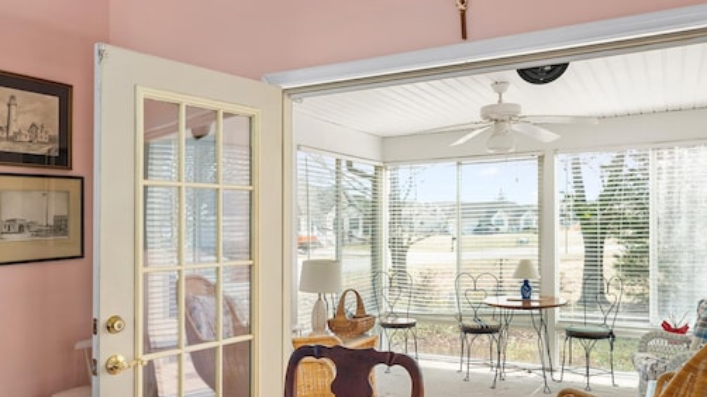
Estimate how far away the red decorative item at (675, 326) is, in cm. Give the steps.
Endpoints: (660, 325), (688, 329)
Physical size ≈ 26.7 cm
Apparent size = sqrt((688 - 660)^2 + (329 - 325)^2) = 28 px
Focal length ≈ 610 px
Depth = focal length * physical size / apparent size = 610 * 26.7 / 28 = 581.7 cm
